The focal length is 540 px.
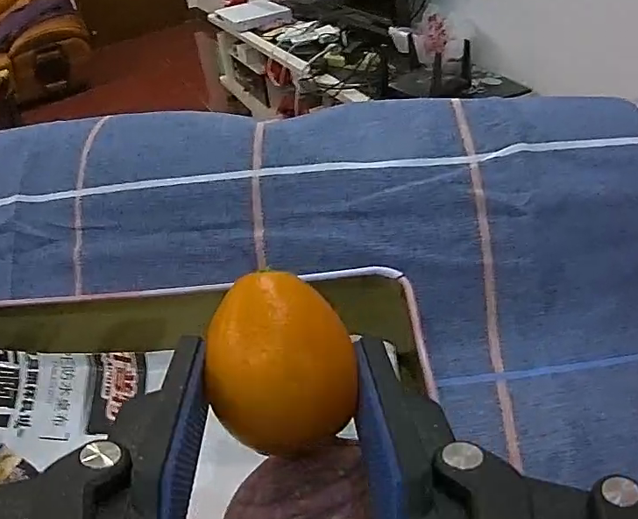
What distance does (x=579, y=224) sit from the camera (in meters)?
0.20

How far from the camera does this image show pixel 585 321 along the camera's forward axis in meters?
0.19

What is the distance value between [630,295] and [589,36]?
40.01 inches

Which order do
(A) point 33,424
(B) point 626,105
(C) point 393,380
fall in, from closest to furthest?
1. (C) point 393,380
2. (A) point 33,424
3. (B) point 626,105

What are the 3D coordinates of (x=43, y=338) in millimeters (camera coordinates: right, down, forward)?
(-109, 34, 195)

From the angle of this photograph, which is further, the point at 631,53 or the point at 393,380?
the point at 631,53

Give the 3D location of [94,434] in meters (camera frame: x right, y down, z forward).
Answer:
(-0.083, 0.068, 0.183)

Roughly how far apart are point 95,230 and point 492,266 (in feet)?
0.57

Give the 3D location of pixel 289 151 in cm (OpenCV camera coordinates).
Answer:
(-1.2, -4.6, 22.4)

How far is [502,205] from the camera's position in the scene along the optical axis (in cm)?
20.3

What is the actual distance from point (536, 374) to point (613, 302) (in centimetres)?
4.5

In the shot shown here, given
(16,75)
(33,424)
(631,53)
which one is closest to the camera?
(33,424)

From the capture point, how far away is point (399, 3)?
4.379 feet

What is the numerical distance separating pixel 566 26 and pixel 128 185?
111.0 cm

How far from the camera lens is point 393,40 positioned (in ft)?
4.34

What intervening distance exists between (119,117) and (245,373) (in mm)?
201

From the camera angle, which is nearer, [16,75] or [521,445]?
[521,445]

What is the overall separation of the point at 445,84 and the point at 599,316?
1060mm

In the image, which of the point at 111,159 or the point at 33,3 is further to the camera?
the point at 33,3

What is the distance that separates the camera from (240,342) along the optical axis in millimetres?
108

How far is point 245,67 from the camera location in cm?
209.8

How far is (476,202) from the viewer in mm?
205

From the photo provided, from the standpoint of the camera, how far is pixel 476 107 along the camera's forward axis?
0.22 meters
